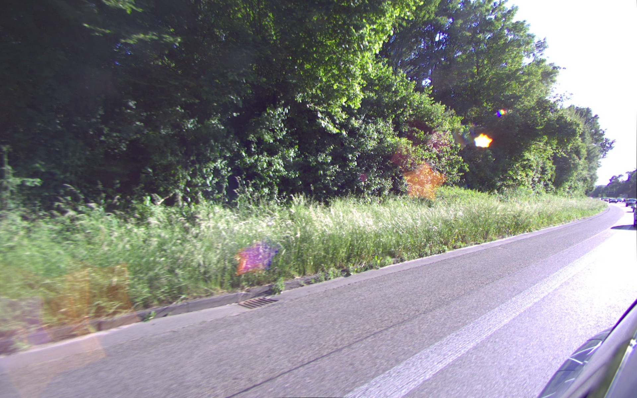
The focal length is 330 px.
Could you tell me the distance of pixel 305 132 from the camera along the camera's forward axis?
12.1m

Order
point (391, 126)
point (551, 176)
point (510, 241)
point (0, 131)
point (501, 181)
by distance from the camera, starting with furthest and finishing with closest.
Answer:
point (551, 176)
point (501, 181)
point (391, 126)
point (510, 241)
point (0, 131)

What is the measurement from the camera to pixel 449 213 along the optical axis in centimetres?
1133

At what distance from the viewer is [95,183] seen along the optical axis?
7.91 metres

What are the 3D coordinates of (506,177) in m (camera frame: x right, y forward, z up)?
(15.24, 26.13, 1.34)

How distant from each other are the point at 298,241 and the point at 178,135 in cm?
521

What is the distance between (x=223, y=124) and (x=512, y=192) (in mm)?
21208

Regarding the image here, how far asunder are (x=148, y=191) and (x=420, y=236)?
284 inches

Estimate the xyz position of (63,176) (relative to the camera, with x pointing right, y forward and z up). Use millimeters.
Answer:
(-4908, 6442, 341)

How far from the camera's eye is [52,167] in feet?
21.9

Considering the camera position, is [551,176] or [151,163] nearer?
[151,163]

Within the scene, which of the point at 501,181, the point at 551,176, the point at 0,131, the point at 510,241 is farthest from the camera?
the point at 551,176

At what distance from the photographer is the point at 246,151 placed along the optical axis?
9796 mm

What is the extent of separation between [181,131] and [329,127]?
493 centimetres

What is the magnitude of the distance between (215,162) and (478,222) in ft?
30.0

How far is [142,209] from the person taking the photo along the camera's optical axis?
24.1 ft

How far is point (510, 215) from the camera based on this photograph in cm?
1343

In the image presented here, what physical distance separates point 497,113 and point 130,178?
78.8 feet

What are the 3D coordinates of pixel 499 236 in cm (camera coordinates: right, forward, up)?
(693, 1232, -148)

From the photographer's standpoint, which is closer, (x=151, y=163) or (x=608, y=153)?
(x=151, y=163)

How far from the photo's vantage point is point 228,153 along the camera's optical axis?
957 centimetres

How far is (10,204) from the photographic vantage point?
6.45m

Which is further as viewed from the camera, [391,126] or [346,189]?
[391,126]
